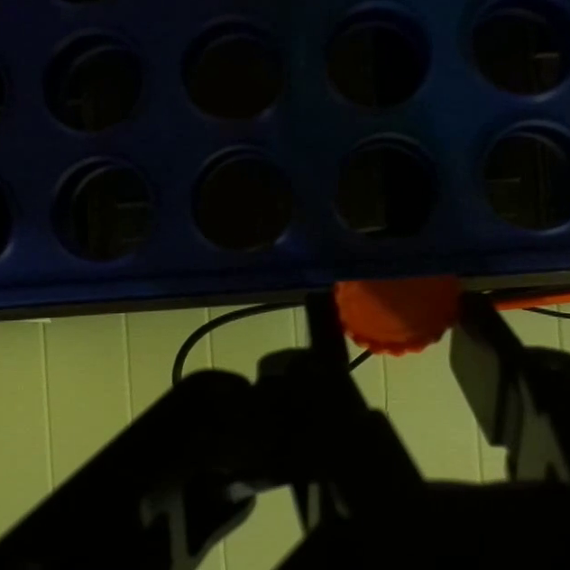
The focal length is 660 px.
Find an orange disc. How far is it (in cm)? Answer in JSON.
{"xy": [399, 311], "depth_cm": 15.7}
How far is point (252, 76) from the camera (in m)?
0.17
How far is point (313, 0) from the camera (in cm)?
15.7
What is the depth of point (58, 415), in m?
0.65
